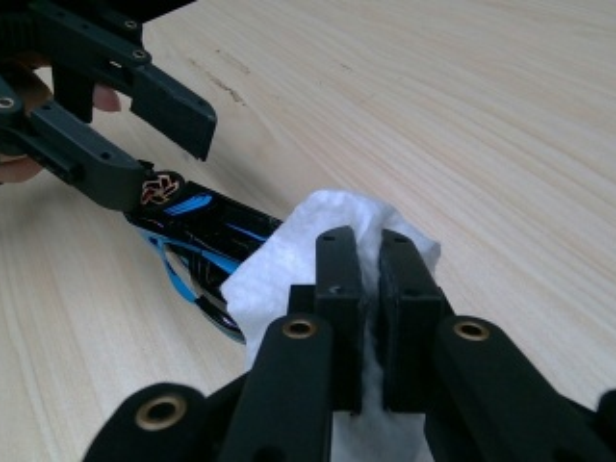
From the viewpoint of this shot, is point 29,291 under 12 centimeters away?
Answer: No
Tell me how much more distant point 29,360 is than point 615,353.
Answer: Around 4.1 centimeters
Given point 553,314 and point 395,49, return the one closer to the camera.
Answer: Point 553,314
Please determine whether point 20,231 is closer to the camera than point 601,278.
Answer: No
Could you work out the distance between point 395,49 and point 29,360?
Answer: Around 31.1 centimeters
